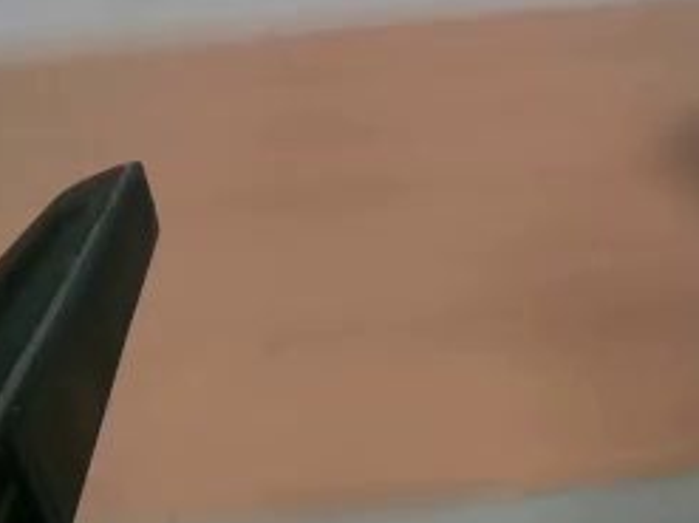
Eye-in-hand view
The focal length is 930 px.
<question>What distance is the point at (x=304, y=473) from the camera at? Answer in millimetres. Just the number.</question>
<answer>423</answer>
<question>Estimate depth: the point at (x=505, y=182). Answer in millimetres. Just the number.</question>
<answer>614</answer>
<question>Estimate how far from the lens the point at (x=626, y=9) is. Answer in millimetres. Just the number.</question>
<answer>872</answer>
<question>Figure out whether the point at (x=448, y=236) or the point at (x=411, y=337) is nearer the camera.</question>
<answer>point at (x=411, y=337)</answer>
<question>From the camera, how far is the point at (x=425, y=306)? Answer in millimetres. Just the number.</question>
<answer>513</answer>
